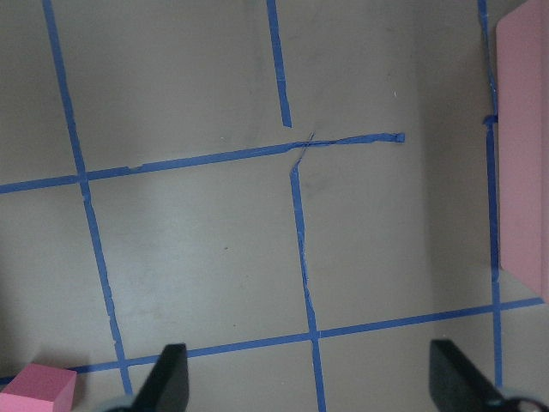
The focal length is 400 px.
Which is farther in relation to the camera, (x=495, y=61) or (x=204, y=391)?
(x=204, y=391)

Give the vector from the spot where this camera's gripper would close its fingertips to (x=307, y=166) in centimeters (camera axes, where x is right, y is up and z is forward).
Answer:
(2.5, 10.4, 31.6)

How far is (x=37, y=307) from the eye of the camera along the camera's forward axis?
1.619ft

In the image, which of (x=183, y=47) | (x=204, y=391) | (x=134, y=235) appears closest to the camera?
(x=183, y=47)

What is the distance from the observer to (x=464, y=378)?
0.117m

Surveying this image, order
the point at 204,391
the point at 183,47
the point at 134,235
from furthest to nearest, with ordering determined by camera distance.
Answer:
1. the point at 204,391
2. the point at 134,235
3. the point at 183,47

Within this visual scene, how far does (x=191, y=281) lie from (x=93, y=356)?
0.160 metres

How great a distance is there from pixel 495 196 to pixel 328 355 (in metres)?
0.288

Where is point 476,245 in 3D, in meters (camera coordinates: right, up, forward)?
(0.250, -0.049, 0.498)

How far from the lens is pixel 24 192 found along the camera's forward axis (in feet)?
1.544

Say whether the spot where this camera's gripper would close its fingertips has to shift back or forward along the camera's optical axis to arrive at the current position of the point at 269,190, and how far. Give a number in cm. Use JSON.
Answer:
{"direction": "forward", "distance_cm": 31.8}

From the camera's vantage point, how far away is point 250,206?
48.1 cm

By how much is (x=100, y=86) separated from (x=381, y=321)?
0.441m

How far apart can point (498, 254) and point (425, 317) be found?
0.395ft

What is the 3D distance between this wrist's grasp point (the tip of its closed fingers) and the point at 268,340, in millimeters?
366

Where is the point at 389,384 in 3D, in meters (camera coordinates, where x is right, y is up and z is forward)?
(0.148, -0.234, 0.523)

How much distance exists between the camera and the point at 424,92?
46.7cm

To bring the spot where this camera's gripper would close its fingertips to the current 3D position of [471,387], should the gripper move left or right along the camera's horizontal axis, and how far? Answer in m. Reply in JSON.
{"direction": "right", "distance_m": 0.044}

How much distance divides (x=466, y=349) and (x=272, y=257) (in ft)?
0.928

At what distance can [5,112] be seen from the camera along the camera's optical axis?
455 millimetres

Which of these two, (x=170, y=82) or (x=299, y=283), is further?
(x=299, y=283)

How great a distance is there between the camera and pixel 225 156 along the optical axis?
47.1cm

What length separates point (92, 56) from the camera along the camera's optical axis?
44.8 centimetres

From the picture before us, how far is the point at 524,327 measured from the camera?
518mm

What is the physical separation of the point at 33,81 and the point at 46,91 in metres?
0.018

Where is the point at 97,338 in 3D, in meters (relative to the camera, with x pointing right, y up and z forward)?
(-0.225, -0.166, 0.500)

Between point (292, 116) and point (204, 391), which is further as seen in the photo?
point (204, 391)
